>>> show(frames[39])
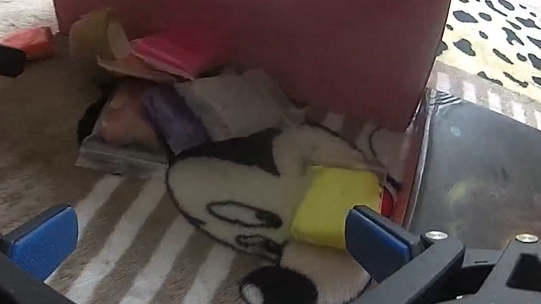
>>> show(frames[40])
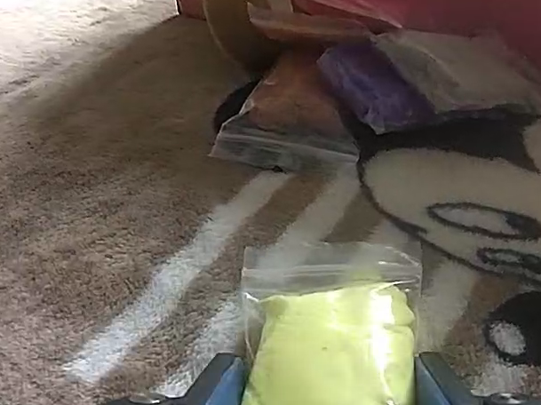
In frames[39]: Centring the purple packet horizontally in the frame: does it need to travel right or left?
right
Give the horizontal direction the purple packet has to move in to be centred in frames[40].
left
